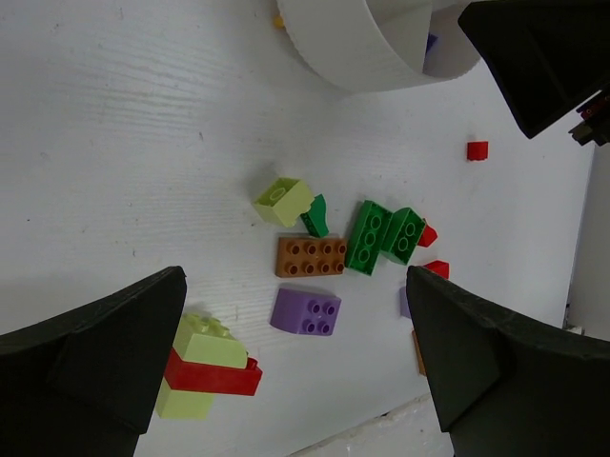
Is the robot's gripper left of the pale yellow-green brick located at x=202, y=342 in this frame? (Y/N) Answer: N
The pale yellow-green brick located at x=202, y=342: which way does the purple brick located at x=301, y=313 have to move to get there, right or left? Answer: left
